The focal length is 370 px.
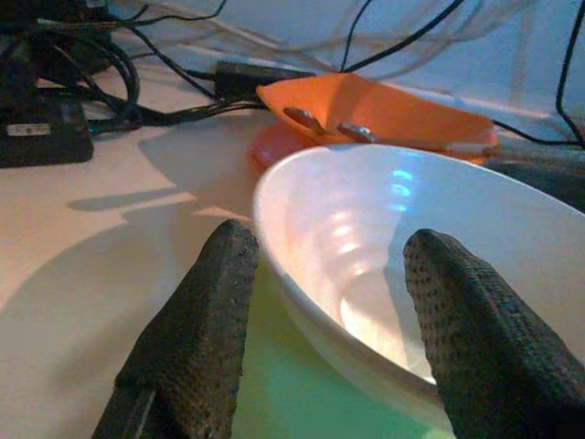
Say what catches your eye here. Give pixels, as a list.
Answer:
- cables (133, 89)

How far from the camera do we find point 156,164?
29.4 centimetres

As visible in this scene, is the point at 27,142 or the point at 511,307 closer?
the point at 511,307

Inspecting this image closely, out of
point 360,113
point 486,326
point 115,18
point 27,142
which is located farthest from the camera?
point 115,18

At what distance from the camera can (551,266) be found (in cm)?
17.3

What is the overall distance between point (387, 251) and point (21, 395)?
6.71 inches

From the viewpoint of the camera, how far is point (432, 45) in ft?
1.57

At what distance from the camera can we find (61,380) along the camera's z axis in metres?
0.15

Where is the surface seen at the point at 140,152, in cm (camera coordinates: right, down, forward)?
(-12.6, -5.6, 30.5)

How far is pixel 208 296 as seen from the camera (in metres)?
0.07

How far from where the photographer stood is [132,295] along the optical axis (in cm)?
18.6

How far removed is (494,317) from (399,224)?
143mm

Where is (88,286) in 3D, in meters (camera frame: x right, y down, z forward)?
(-0.103, 0.034, 0.186)

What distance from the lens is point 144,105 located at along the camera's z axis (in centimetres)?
38.1

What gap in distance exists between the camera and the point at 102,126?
0.31 m

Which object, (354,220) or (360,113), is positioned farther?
(360,113)

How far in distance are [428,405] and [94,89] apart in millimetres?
379

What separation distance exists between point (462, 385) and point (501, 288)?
0.064 feet
